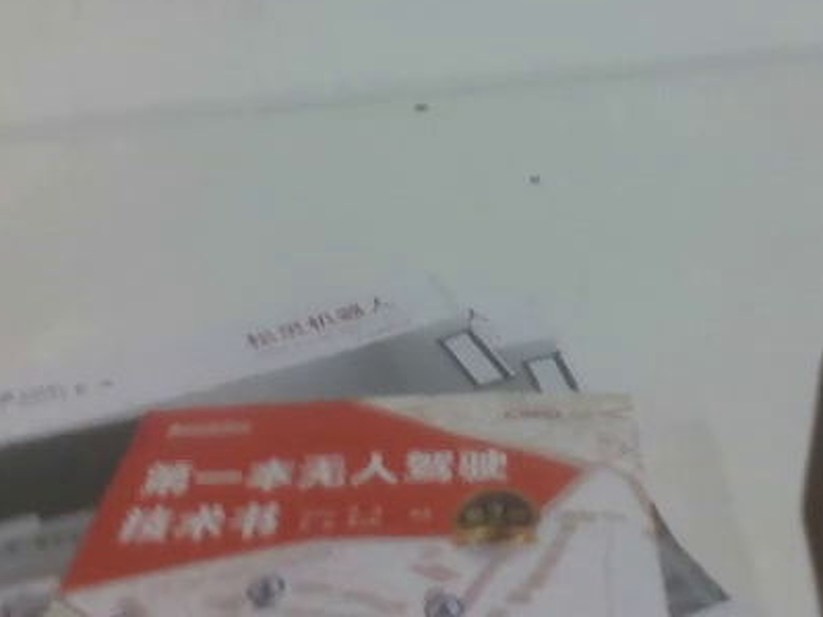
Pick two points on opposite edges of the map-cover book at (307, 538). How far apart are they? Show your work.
Real span ~ 17.8 cm
Edges: (87, 538), (662, 538)
Span in the image = 662 - 87 = 575 px
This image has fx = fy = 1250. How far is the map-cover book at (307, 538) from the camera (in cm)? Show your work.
Depth = focal length * real span / span in the image = 1250 * 17.8 / 575 = 38.7 cm
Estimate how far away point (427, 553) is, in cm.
37.1
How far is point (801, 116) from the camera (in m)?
0.705
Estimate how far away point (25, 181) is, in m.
0.757
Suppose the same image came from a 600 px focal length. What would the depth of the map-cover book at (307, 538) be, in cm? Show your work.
Depth = focal length * real span / span in the image = 600 * 17.8 / 575 = 18.6 cm
